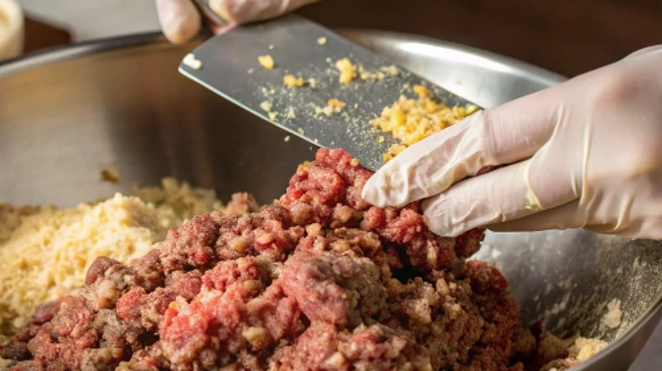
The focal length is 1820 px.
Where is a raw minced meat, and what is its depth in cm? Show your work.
Position in the image: (280, 321)
Edges: (1, 349), (567, 345)
Apparent size = √((567 - 1)² + (349 - 345)²) = 566 px
Actual size ≈ 19.4 cm
Distance = focal length · actual size / apparent size = 1820 · 19.4 / 566 = 62.4 cm
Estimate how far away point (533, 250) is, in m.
0.72
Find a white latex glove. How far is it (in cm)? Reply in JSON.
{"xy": [637, 145], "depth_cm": 61.9}
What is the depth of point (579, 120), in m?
0.62
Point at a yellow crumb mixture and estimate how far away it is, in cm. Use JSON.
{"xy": [16, 273], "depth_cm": 72.0}
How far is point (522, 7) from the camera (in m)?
1.43
